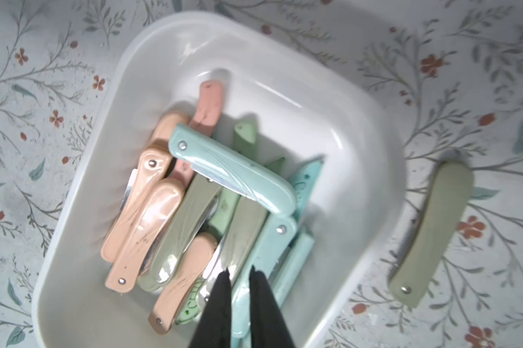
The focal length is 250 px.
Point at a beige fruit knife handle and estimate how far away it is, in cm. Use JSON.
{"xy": [453, 181], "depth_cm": 16.1}
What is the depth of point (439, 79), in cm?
16.6
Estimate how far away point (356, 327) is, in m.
0.193
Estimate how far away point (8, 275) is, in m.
0.258
